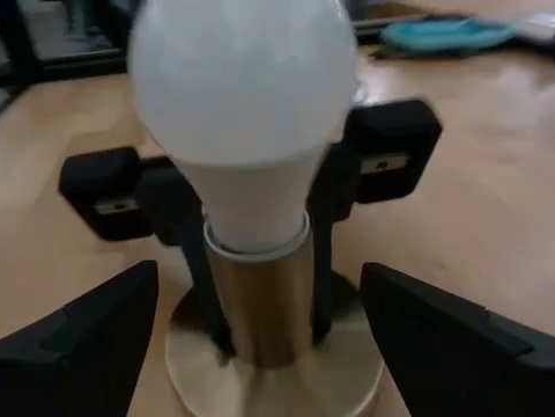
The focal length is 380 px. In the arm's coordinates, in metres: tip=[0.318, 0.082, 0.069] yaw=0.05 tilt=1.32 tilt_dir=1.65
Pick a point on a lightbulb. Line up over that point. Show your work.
Lightbulb: at (243, 104)
Spot straight below the gripper: (270, 408)
Error right in the picture ≈ -0.001 m
Error up in the picture ≈ 0.005 m
Picture right, in the arm's axes = (cos(yaw), sin(yaw)) = (cos(0.05), sin(0.05)) = (0.999, 0.050)
Picture up, in the arm's axes = (-sin(yaw), cos(yaw)) = (-0.050, 0.999)
Move = error right × picture right + error up × picture up = -0.001 × (0.999, 0.050) + 0.005 × (-0.050, 0.999) = (-0.001, 0.005) m
Target = tip + move = (0.318, 0.082) + (-0.001, 0.005) = (0.317, 0.087) m
Distance to move = √((-0.001)² + 0.005²) = 0.005 m
Lined up before moving (within 0.02 m)? 0.005 < 0.02, so yes
